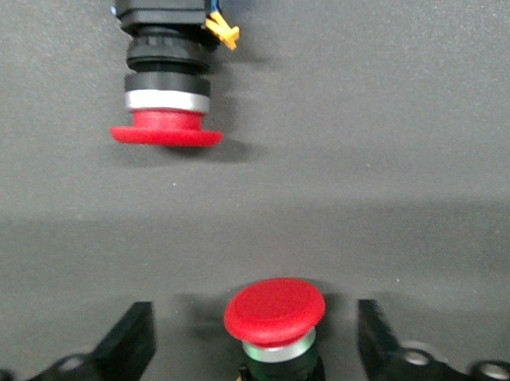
Input: Find the left/right offset of the red-capped button at 274,312 relative to the tips of the gripper. Measure in inches. Answer in a sentence.
Output: Relative to the jaws, the side-to-side position of the red-capped button at 274,312 is 0.3 inches to the right.
Input: In the wrist cam, what up/down offset separates the end effector's pointing axis from the red-capped button at 274,312 (inches)? Answer in a sentence.
Output: In the eye-in-hand camera, the up/down gap between the gripper's aim and the red-capped button at 274,312 is 0.6 inches up.
